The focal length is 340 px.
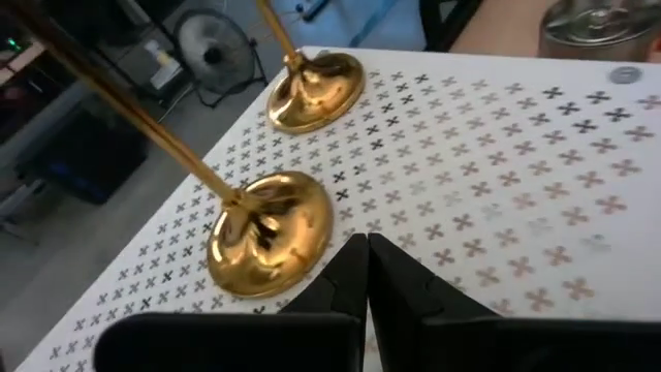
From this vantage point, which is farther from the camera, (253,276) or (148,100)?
(148,100)

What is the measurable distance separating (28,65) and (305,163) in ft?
9.267

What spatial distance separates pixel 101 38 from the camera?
2735 millimetres

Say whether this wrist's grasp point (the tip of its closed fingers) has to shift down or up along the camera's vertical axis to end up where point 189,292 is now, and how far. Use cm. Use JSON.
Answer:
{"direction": "down", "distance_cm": 3.3}

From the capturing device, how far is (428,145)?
0.520 feet

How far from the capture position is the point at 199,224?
19.3 cm

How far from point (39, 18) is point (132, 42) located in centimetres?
359.7

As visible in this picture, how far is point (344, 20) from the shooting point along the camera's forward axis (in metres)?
2.532

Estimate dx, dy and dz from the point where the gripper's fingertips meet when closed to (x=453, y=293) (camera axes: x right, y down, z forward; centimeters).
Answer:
(1.4, 0.2, -4.4)

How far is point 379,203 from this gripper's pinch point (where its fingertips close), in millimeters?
44

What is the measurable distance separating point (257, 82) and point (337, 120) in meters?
2.452

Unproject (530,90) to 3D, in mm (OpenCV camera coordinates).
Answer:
(90, -46, 152)

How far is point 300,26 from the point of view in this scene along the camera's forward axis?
2790mm

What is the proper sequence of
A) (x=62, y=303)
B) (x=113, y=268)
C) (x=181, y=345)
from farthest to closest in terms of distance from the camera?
(x=62, y=303)
(x=113, y=268)
(x=181, y=345)

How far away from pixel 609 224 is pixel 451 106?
3.32 inches

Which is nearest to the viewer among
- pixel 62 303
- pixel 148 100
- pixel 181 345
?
pixel 181 345

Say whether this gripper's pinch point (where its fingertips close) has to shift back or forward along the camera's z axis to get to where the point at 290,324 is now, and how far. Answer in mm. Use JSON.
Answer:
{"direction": "back", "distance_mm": 75}

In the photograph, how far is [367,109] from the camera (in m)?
0.191

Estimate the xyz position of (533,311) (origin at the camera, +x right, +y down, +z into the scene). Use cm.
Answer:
(6.2, 3.8, 10.4)

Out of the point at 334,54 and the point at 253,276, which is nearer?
the point at 253,276

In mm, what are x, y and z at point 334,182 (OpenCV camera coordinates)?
(0, -4, 169)

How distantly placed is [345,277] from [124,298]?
16.9cm

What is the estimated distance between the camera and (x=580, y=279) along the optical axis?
0.103m

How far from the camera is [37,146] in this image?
2.053 meters

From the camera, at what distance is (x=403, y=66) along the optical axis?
198 millimetres

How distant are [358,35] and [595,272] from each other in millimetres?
2470

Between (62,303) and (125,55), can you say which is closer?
(62,303)
